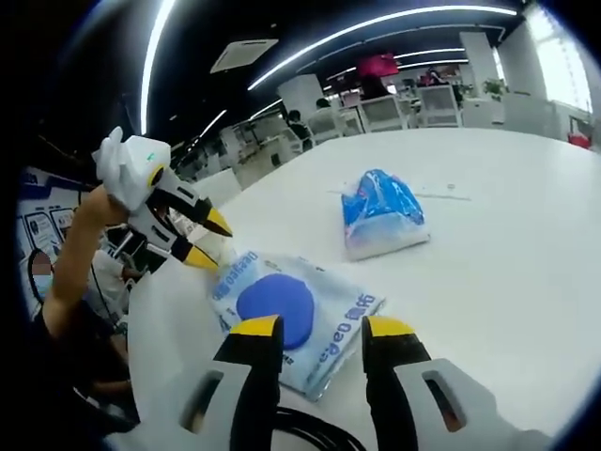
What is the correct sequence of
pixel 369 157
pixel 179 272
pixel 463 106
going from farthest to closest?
pixel 463 106 → pixel 369 157 → pixel 179 272

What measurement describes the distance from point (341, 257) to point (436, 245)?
11.8 cm

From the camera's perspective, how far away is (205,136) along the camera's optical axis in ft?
12.87

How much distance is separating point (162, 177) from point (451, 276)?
340 millimetres

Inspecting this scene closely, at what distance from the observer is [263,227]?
39.1cm

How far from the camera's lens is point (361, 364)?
0.13m

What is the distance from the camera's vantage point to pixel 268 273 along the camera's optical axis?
0.786 ft

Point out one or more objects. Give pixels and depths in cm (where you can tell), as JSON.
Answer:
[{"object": "round white table", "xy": [507, 263]}, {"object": "thin paper slip", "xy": [441, 194], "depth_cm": 27.9}, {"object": "blue tissue pack", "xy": [380, 216], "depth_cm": 20.4}, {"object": "coiled black cable", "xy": [310, 434]}]

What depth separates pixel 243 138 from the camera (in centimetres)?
424.4

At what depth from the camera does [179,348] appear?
0.620 feet

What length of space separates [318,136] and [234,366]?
3.03 metres

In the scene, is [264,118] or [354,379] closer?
[354,379]

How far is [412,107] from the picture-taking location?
6.855 feet

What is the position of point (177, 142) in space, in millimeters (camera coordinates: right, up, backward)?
(-3525, 2129, -3617)

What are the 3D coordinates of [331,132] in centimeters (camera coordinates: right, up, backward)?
(15.9, 141.5, -267.1)

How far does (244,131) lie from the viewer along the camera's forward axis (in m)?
4.16

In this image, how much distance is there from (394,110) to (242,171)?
3458 millimetres

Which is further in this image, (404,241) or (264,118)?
(264,118)
